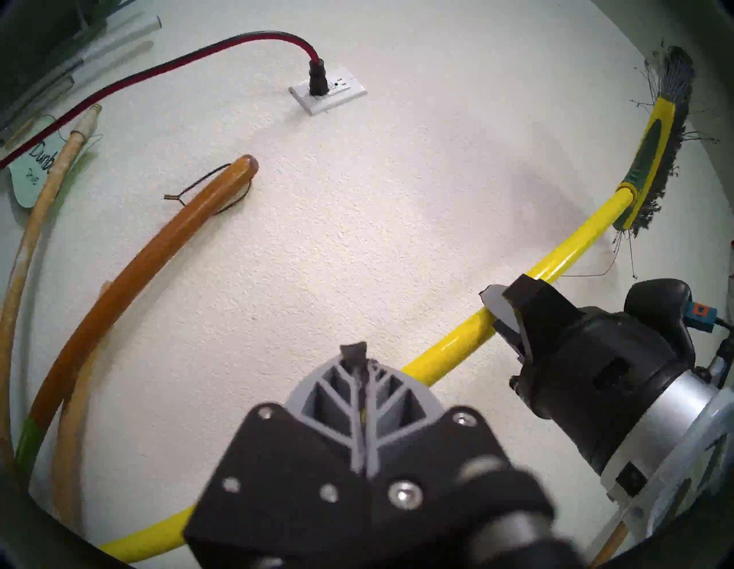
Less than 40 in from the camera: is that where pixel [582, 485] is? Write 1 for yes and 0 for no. 1
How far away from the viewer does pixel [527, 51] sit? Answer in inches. approx. 23.2 in
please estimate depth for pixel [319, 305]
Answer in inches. approx. 14.1 in
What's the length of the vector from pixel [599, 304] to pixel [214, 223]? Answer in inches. approx. 25.8 in
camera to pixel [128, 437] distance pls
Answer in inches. approx. 10.9 in
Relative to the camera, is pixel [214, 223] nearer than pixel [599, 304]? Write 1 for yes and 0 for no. 1
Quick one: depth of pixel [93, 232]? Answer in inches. approx. 12.2 in
